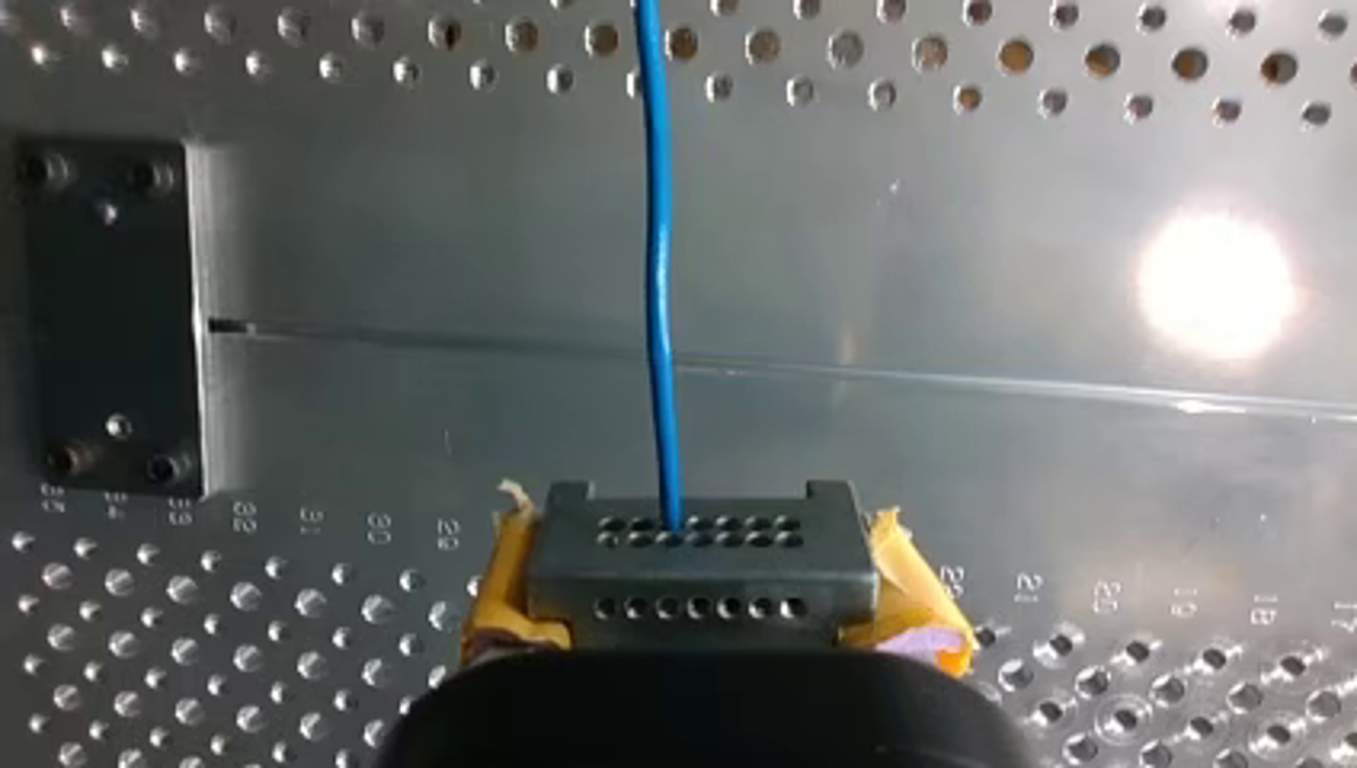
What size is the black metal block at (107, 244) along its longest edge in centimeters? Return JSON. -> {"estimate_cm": 9.6}
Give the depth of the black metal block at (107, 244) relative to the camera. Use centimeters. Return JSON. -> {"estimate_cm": 26.2}
